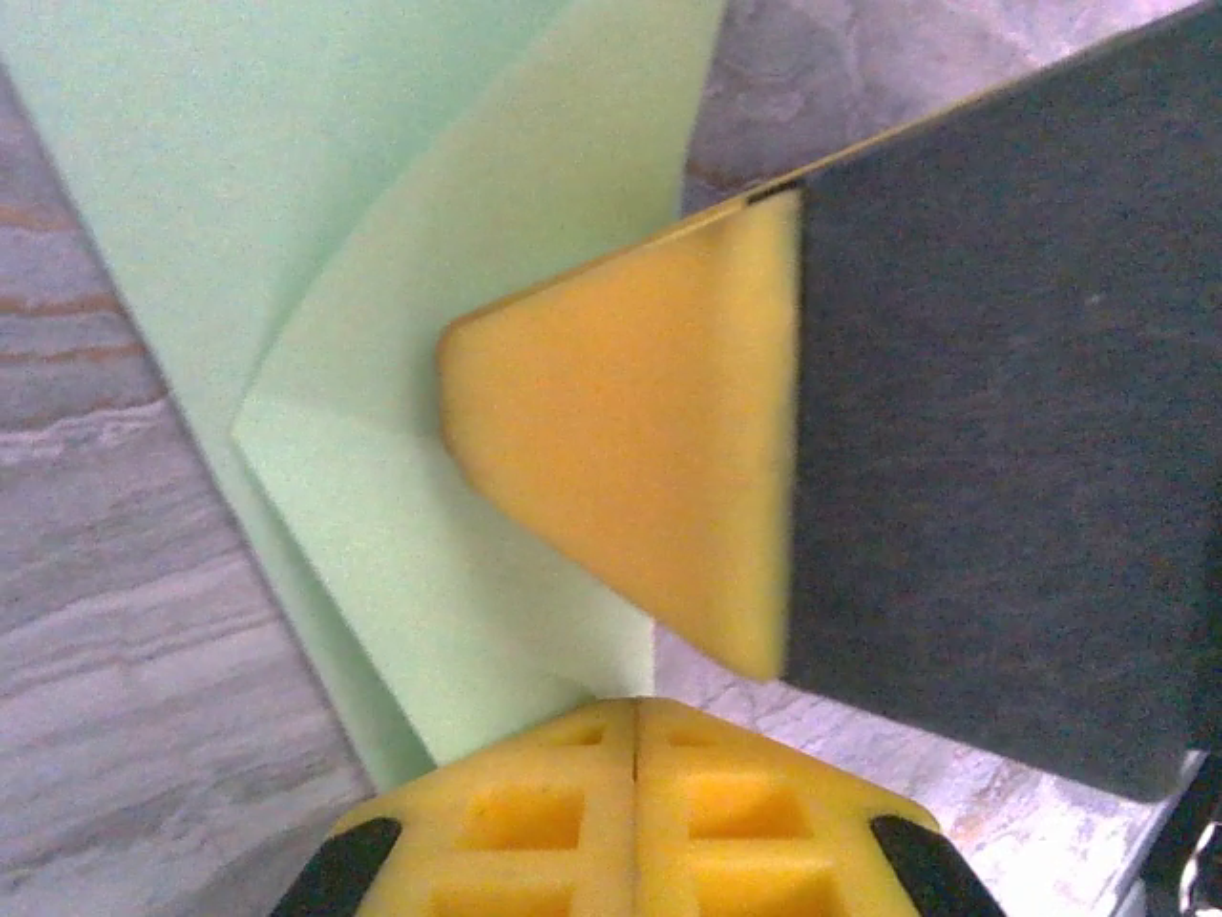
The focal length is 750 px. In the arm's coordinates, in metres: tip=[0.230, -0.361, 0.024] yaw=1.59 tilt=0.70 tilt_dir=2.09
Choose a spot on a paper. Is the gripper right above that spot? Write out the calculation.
Paper: pixel (222, 138)
Where the gripper would land: (591, 714)
Gap right in the picture ≈ -0.041 m
Gap up in the picture ≈ 0.067 m
Picture right, in the arm's axes = (cos(yaw), sin(yaw)) = (cos(1.59), sin(1.59)) = (-0.019, 1.000)
Picture up, in the arm's axes = (-sin(yaw), cos(yaw)) = (-1.000, -0.019)
Move = gap right × picture right + gap up × picture up = -0.041 × (-0.019, 1.000) + 0.067 × (-1.000, -0.019) = (-0.066, -0.042) m
Target = tip + move = (0.230, -0.361) + (-0.066, -0.042) = (0.164, -0.403) m
Distance to move = √((-0.066)² + (-0.042)²) = 0.078 m
Lined up (within 0.02 m)? 0.078 ≥ 0.02, so no
